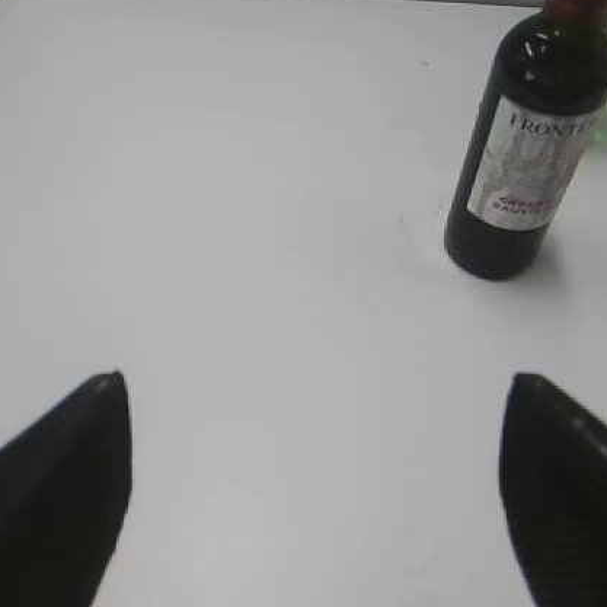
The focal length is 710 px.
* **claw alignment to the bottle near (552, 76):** right by 11.6 cm and up by 2.4 cm
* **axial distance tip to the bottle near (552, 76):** 24.8 cm
